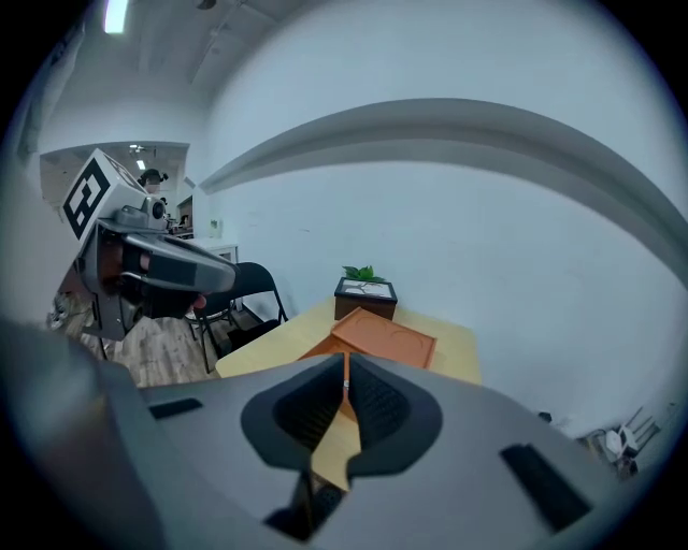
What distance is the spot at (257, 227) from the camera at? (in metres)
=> 1.205 metres
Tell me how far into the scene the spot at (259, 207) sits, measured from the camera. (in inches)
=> 44.8 inches
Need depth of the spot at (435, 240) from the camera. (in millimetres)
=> 556 millimetres
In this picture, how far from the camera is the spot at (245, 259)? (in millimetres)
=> 1460 millimetres
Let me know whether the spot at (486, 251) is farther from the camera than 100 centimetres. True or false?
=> False
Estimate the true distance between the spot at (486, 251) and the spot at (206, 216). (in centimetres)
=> 328.4 centimetres
